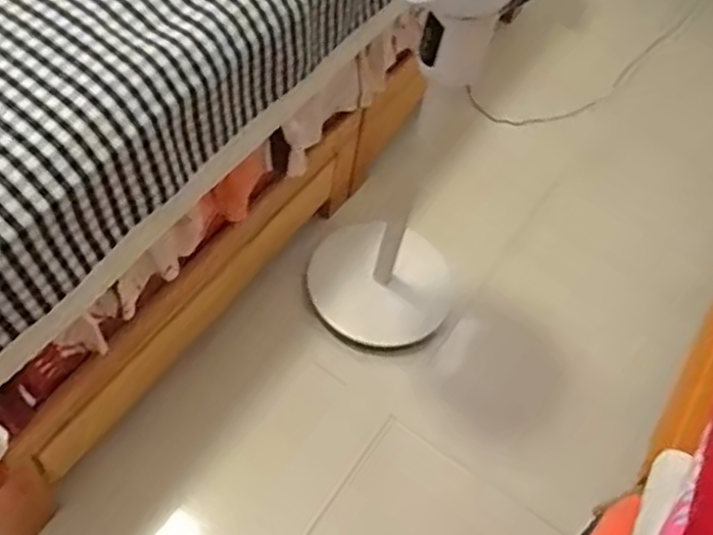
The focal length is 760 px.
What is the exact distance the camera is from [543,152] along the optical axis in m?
1.817

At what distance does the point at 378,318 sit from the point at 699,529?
1.080 meters

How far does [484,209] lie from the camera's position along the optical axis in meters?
1.846

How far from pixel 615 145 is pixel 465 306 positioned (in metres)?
0.693

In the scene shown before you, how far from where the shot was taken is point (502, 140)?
185.1 cm

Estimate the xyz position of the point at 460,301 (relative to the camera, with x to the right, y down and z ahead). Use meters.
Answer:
(0.223, 0.072, 1.647)

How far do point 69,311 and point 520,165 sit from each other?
1184 millimetres

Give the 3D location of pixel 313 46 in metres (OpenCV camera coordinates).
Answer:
(-0.071, -0.362, 1.214)

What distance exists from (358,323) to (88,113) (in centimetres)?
83.6

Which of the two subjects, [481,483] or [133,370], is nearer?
[133,370]

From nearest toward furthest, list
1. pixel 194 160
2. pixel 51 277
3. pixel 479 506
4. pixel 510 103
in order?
pixel 51 277
pixel 194 160
pixel 479 506
pixel 510 103

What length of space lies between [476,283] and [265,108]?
2.263 ft

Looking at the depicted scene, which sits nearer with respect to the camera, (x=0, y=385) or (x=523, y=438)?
(x=0, y=385)

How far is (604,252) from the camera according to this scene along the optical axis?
6.219 ft

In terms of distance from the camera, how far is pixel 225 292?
1497mm

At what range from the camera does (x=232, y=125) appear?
1.120 meters

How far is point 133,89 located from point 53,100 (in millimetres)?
97

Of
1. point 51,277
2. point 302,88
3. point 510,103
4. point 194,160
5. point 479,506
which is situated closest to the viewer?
point 51,277

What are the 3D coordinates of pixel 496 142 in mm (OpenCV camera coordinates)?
(345, -309, 1856)

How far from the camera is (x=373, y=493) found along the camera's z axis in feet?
4.679

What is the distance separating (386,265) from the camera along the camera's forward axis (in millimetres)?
1639

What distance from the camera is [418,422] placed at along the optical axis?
1524 millimetres

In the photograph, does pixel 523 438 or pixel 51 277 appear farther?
pixel 523 438
